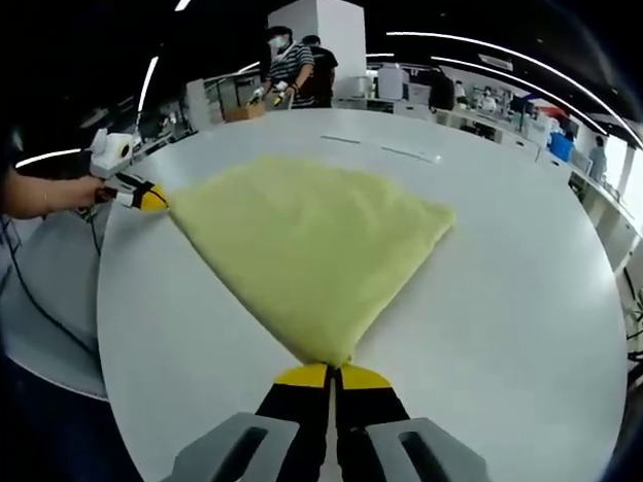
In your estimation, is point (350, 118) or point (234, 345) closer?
point (234, 345)

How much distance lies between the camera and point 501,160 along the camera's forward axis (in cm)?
41.7

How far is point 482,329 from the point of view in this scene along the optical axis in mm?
109

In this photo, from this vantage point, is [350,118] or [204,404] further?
[350,118]

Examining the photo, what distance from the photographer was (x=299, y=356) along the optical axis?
0.375ft

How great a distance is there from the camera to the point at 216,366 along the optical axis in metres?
0.114

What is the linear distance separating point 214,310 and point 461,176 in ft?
1.286

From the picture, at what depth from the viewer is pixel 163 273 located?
0.609 ft

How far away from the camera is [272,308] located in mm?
141

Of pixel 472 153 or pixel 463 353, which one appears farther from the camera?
pixel 472 153

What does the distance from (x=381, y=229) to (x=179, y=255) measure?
0.210 m

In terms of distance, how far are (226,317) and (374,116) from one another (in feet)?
2.964

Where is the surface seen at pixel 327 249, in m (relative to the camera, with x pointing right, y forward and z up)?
(0.005, 0.177, -0.007)

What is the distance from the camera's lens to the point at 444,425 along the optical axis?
0.071m

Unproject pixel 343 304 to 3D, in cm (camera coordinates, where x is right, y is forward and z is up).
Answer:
(1.4, 13.5, -4.1)

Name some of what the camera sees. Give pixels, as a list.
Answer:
- person (284, 62)

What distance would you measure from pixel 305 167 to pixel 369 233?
185 millimetres

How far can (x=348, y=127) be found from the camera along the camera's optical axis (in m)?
0.604
